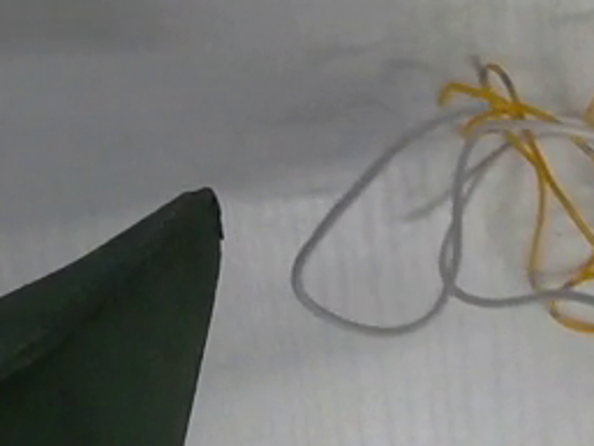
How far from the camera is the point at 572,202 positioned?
197 mm

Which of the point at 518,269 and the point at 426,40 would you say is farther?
the point at 518,269

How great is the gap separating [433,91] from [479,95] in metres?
0.010

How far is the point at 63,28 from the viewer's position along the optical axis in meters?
0.170

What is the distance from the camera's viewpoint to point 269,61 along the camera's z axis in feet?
0.581

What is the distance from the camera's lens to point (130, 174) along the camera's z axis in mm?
183

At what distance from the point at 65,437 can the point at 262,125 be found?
98mm

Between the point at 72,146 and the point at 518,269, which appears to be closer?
the point at 72,146

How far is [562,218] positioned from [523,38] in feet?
0.141

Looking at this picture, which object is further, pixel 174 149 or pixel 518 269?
pixel 518 269

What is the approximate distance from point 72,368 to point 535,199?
12.7cm

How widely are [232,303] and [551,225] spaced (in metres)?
0.071

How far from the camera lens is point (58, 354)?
0.091 meters

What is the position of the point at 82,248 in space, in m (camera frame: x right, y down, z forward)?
(-0.042, 0.004, 0.187)

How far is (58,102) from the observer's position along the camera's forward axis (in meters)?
0.176

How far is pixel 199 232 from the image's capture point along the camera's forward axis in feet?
0.456

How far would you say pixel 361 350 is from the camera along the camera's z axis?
204 mm

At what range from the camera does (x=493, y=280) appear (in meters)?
0.202

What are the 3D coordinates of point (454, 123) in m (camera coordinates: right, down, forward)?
(0.033, -0.021, 0.187)

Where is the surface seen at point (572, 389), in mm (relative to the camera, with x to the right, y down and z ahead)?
(66, 40, 216)
